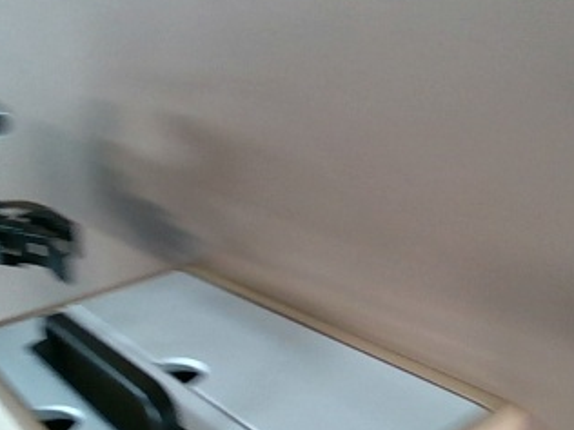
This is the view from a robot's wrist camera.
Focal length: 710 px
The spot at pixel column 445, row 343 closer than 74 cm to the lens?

Yes

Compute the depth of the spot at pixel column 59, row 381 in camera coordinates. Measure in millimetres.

~421 mm

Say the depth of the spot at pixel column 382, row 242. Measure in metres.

~0.417 m

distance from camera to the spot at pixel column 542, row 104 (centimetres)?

~31.3 cm

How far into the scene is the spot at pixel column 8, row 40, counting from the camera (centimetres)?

~85.7 cm

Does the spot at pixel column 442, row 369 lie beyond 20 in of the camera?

No

